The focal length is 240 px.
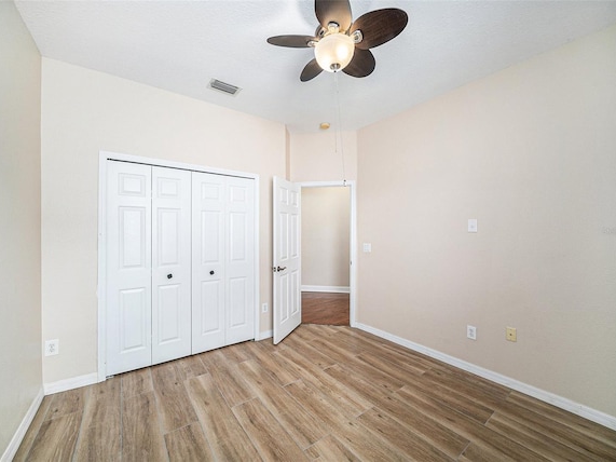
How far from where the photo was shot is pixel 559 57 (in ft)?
6.45

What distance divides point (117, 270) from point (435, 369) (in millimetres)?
3148

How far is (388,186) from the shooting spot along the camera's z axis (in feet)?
10.2

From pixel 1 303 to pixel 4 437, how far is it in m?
0.75

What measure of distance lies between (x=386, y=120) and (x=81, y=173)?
3.28 metres

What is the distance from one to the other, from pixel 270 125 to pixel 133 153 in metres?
1.60

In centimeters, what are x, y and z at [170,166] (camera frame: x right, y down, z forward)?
(-140, -65, 239)

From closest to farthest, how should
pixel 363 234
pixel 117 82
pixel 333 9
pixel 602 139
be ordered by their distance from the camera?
pixel 333 9 < pixel 602 139 < pixel 117 82 < pixel 363 234

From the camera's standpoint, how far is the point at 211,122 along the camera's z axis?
2664 millimetres

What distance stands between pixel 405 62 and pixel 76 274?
3.30 m

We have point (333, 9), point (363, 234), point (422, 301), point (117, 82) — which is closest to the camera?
point (333, 9)

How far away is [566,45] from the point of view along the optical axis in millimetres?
1930

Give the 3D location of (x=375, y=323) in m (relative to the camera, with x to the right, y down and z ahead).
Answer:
(0.87, 1.21, 3.23)

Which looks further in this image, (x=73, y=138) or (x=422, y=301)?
(x=422, y=301)

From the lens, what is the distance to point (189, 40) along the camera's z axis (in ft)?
5.81

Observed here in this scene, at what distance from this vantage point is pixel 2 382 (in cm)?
126

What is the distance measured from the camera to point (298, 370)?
2.31 meters

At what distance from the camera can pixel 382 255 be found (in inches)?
126

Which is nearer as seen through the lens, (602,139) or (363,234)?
(602,139)

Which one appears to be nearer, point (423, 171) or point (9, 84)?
point (9, 84)

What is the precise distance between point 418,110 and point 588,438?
299 cm

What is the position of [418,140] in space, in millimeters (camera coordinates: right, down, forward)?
(1238, -1025, 2834)

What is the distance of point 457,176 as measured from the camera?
2525mm
